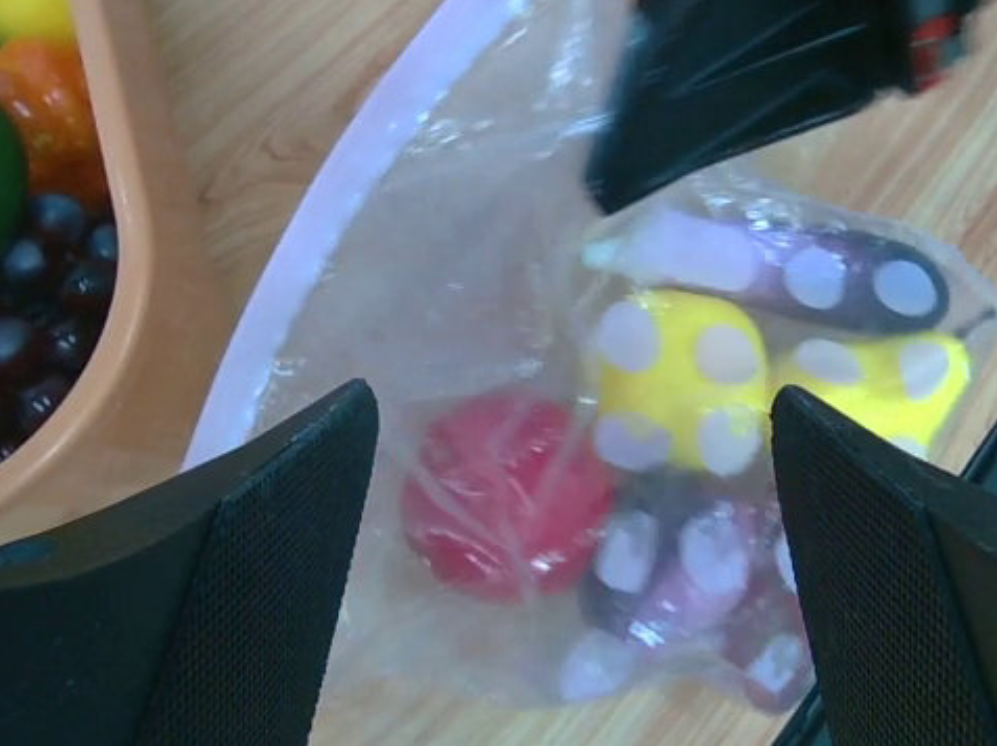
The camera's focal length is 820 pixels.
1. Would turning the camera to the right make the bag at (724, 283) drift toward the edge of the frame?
No
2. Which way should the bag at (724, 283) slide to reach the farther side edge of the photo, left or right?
Left
